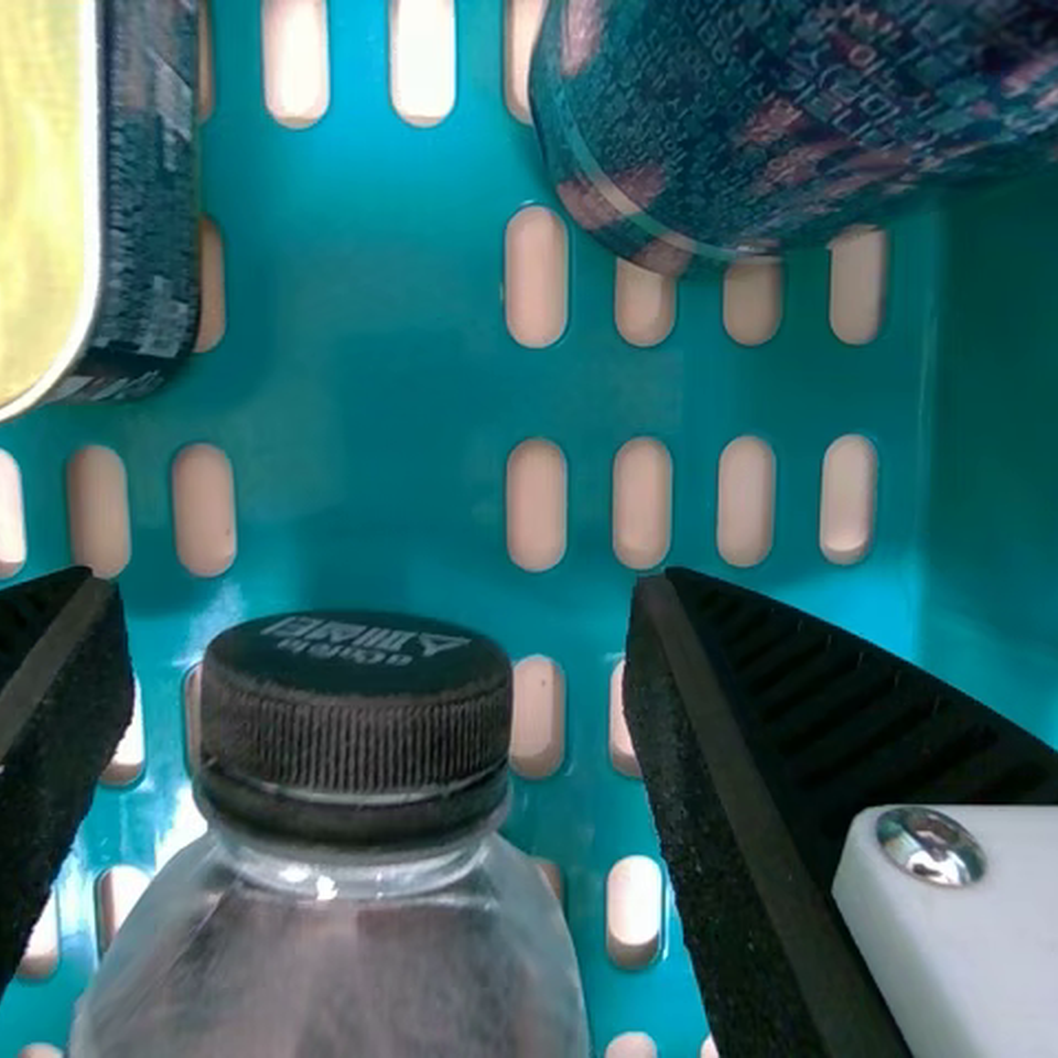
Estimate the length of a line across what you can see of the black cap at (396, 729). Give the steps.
Actual size ≈ 3.7 cm
Edge pixels: (201, 721), (507, 734)
Apparent size = √((507 - 201)² + (734 - 721)²) = 306 px
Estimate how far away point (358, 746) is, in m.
0.094
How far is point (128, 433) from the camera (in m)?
0.144
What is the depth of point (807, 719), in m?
0.088
